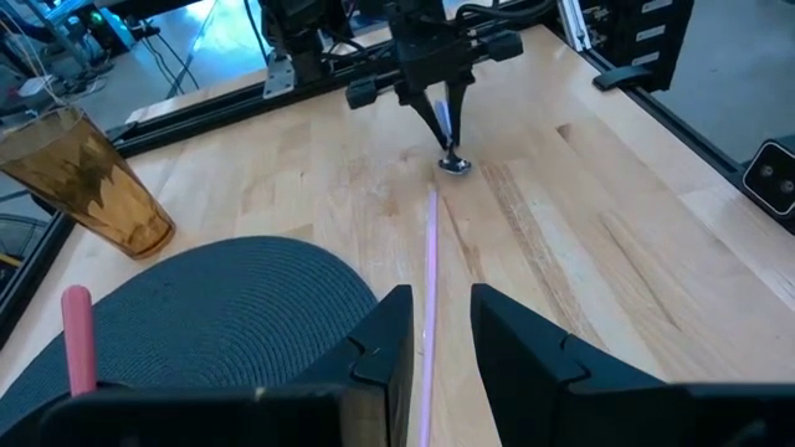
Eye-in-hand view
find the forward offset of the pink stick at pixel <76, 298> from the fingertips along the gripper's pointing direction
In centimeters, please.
14.0 cm
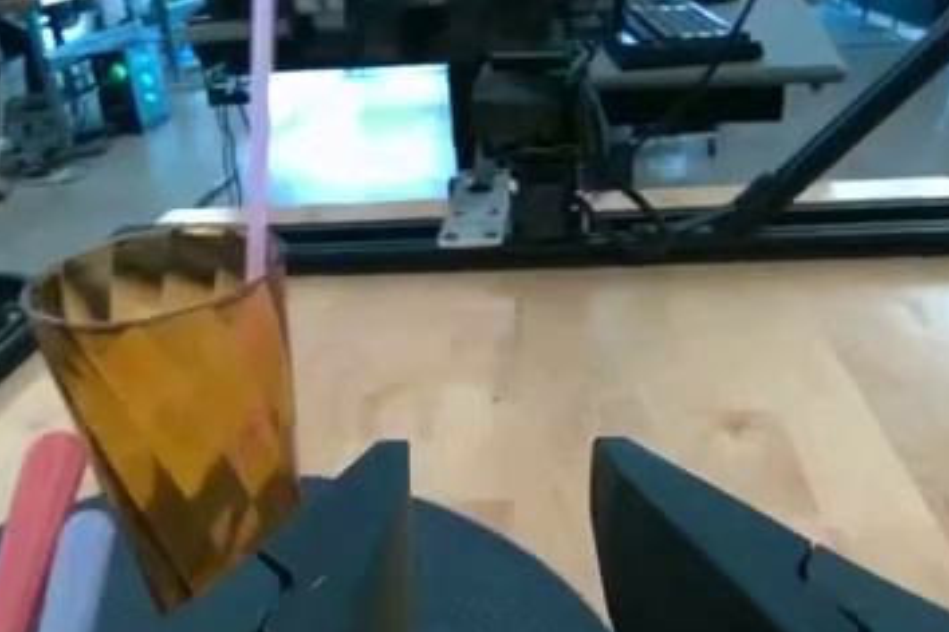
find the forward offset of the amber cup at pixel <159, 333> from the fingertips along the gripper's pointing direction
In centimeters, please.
15.7 cm
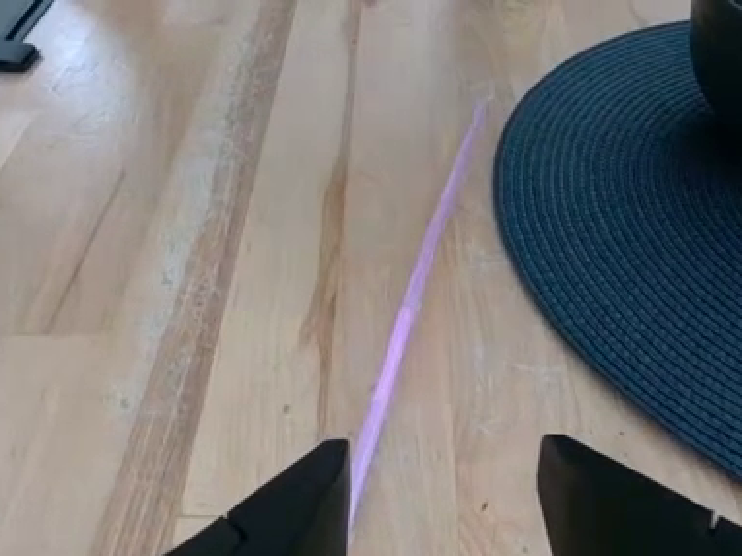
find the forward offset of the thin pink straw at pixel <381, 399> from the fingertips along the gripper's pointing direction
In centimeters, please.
12.2 cm
